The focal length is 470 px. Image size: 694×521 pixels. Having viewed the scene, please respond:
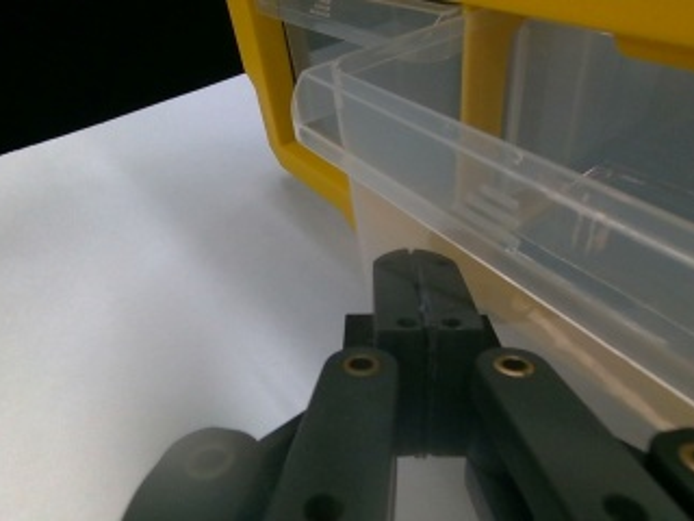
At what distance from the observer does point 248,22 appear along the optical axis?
0.718ft

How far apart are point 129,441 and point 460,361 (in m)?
0.131

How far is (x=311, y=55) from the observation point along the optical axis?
0.710 feet

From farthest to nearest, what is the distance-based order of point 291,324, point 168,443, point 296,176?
point 296,176 > point 291,324 > point 168,443

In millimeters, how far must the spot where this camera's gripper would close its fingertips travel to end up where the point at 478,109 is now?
67

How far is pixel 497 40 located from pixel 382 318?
0.095m

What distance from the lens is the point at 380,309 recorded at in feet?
0.284

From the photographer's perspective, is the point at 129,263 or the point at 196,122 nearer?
the point at 129,263

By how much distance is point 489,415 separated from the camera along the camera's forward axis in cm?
6.5

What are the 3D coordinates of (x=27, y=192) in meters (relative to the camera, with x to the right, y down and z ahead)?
(-0.196, -0.042, 0.297)

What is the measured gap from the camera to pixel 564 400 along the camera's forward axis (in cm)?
6.3

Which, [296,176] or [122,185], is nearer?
[296,176]

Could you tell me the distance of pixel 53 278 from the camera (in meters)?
0.231

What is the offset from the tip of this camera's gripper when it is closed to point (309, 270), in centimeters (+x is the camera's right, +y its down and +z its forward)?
(-3.1, -0.2, 10.1)

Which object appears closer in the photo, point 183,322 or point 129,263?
point 183,322

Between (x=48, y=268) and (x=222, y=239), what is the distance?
8.5cm

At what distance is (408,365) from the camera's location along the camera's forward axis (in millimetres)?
80

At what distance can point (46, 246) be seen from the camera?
25.2 cm

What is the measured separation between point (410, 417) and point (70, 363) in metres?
0.163

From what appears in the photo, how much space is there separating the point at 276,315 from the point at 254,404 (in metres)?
0.041

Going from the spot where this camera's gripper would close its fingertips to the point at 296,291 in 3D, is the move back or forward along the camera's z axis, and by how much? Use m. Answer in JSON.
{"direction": "forward", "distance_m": 0.092}

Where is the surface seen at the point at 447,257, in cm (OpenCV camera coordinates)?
(2.2, -0.1, 10.2)

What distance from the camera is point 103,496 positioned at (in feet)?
0.485

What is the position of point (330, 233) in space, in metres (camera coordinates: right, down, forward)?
(-0.008, -0.013, 0.230)

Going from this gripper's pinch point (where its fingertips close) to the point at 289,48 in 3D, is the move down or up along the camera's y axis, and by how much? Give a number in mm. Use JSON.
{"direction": "up", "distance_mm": 107}

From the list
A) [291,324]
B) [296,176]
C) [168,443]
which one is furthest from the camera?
[296,176]

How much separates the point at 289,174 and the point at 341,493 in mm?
242
